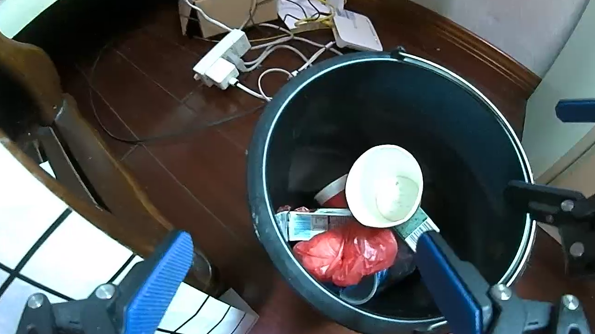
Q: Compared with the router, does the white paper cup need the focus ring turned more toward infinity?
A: no
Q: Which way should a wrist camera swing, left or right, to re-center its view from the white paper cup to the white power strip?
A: left
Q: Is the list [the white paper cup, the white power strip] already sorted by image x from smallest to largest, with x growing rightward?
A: no
